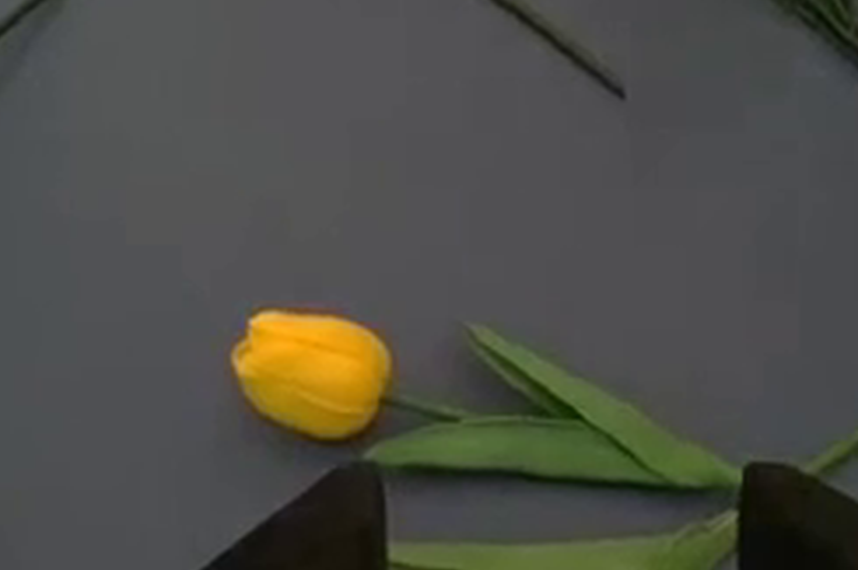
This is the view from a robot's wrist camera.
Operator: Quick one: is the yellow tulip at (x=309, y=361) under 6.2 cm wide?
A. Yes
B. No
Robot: A. Yes
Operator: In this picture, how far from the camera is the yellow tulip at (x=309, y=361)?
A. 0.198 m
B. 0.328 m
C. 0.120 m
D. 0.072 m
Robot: B. 0.328 m
